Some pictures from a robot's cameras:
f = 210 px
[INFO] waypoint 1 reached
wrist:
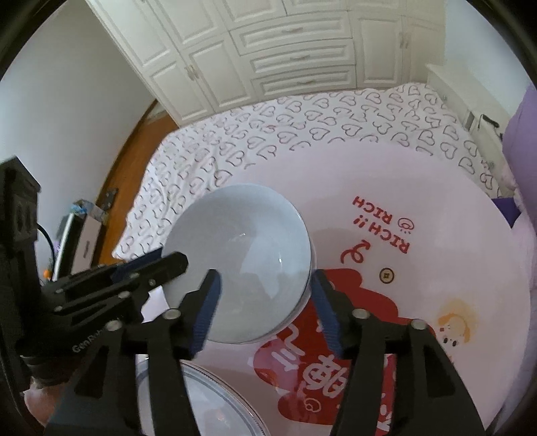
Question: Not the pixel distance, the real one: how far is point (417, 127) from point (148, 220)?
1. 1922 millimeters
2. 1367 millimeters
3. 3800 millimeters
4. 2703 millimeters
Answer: 2. 1367 millimeters

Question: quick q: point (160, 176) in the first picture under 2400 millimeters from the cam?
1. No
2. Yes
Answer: 2. Yes

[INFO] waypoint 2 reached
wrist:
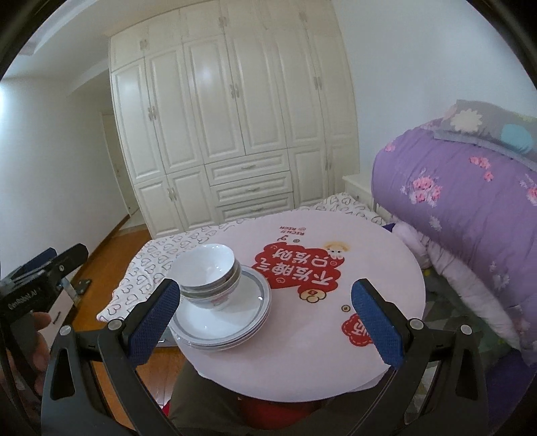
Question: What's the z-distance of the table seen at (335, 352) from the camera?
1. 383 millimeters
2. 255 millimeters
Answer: 2. 255 millimeters

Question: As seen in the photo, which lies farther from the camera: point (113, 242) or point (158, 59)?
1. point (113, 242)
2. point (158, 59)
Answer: 1. point (113, 242)

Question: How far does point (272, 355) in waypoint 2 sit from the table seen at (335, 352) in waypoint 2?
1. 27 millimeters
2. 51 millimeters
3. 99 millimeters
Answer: 3. 99 millimeters

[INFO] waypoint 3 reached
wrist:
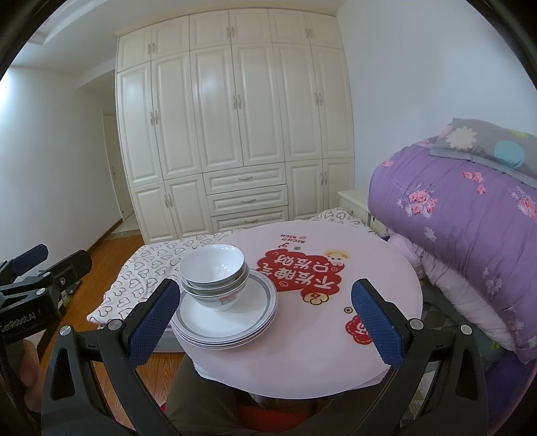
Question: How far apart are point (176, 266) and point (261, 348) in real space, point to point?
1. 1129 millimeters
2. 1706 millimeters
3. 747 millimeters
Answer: 1. 1129 millimeters

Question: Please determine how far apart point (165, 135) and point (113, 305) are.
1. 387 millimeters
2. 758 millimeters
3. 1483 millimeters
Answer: 3. 1483 millimeters

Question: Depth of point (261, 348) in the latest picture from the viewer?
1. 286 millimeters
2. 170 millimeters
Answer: 1. 286 millimeters

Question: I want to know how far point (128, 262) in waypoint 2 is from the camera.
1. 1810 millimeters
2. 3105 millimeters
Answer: 1. 1810 millimeters

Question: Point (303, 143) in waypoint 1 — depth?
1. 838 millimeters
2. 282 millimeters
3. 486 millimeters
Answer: 1. 838 millimeters

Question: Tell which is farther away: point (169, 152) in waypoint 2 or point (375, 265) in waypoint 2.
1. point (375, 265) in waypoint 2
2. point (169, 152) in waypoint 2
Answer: 2. point (169, 152) in waypoint 2

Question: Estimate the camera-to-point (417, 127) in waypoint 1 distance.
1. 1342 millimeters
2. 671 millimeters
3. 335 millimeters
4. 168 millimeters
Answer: 2. 671 millimeters

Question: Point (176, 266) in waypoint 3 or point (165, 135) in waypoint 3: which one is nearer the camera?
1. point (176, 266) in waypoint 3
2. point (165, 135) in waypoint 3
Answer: 1. point (176, 266) in waypoint 3

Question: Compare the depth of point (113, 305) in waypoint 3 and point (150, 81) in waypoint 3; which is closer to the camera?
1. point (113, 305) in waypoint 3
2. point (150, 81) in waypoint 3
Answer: 1. point (113, 305) in waypoint 3

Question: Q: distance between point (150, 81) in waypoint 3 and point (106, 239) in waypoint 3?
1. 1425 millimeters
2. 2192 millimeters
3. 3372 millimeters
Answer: 2. 2192 millimeters

